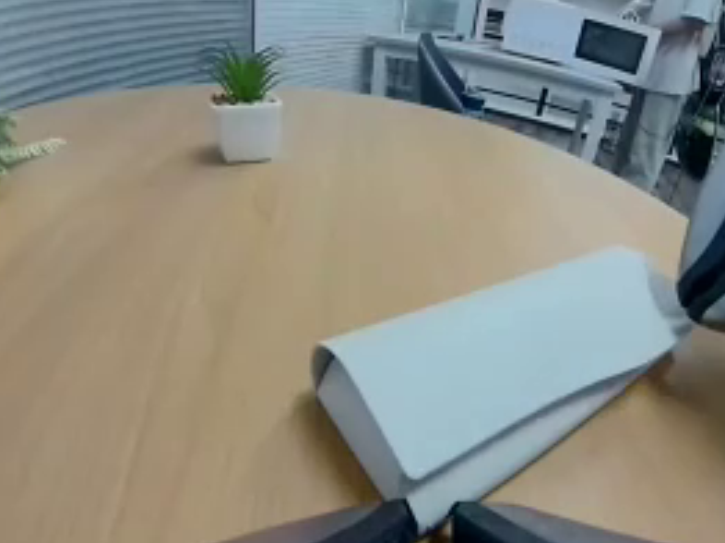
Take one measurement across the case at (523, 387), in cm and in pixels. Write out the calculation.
True span: about 6.1 cm
Opposite edges: (464, 295), (558, 443)
Apparent span = sqrt((558 - 464)^2 + (443 - 295)^2) = 175 px
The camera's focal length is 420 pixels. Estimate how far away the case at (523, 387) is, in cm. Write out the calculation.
Depth = focal length * true span / apparent span = 420 * 6.1 / 175 = 14.6 cm
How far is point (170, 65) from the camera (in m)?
0.735
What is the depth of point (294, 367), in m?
0.154
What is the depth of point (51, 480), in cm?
9.8
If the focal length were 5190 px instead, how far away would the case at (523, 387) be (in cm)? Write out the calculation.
Depth = focal length * true span / apparent span = 5190 * 6.1 / 175 = 180.9 cm
